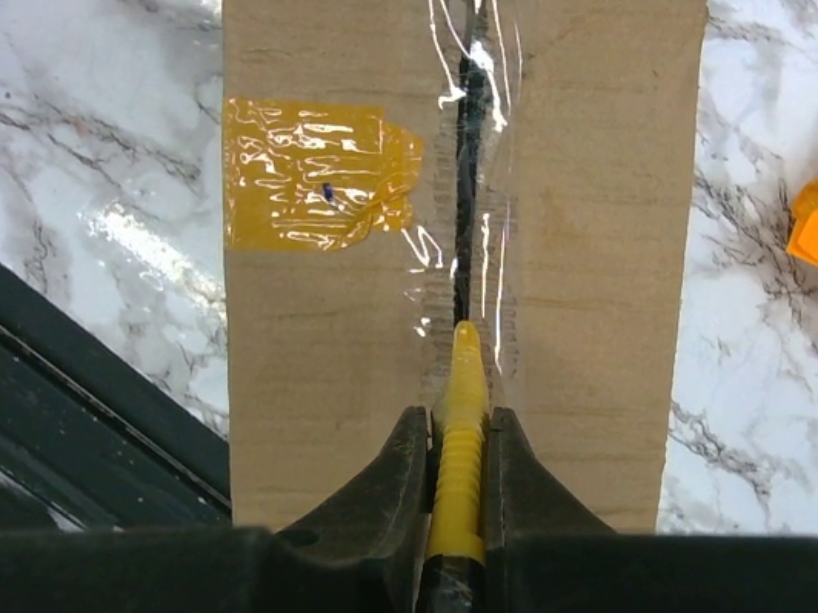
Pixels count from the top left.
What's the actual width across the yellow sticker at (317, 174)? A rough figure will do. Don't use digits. Sixty-one millimetres.
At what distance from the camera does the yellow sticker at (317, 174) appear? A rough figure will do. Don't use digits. One hundred ninety-four millimetres.
